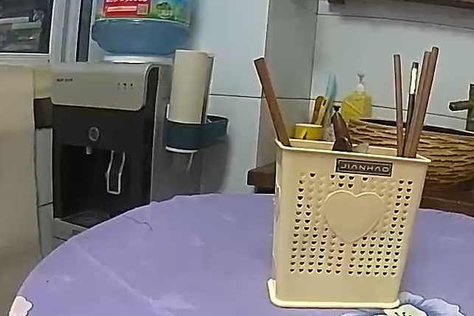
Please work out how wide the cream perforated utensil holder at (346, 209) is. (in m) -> My estimate is 0.133 m.
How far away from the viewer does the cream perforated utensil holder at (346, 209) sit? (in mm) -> Depth: 411 mm.
